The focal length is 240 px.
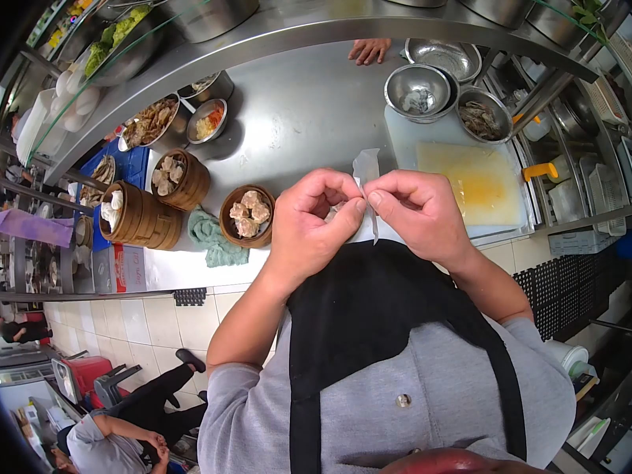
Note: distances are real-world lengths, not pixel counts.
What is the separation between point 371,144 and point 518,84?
5.268 feet

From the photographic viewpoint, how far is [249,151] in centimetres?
63.5

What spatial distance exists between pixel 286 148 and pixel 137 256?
104.2cm

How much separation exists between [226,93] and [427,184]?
71.8 cm

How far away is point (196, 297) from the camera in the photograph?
1534mm

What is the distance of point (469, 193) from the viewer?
49.0 centimetres

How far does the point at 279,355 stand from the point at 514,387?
0.239 m

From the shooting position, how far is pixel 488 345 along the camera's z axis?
17.1 centimetres

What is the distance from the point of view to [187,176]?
531 millimetres

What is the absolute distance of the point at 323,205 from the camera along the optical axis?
0.264 m

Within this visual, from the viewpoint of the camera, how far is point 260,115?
64.4cm

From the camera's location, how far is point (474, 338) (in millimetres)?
181

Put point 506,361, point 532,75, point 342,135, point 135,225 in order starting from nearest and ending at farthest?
1. point 506,361
2. point 135,225
3. point 342,135
4. point 532,75

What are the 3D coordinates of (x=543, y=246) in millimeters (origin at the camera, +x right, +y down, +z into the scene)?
(1683, 81, 1204)

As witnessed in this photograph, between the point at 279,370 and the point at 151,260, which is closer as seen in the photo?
the point at 279,370

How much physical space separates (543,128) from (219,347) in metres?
1.851

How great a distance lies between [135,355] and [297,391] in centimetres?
243.9

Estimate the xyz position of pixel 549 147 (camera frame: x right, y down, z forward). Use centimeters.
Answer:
(181.8, -70.6, 112.9)

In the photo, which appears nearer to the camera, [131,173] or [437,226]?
[437,226]

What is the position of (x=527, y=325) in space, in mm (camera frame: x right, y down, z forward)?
(295, 128, 228)

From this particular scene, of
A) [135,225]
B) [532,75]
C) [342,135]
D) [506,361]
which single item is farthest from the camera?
[532,75]

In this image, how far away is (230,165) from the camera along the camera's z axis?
0.639 m

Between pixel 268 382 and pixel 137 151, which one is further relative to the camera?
pixel 137 151
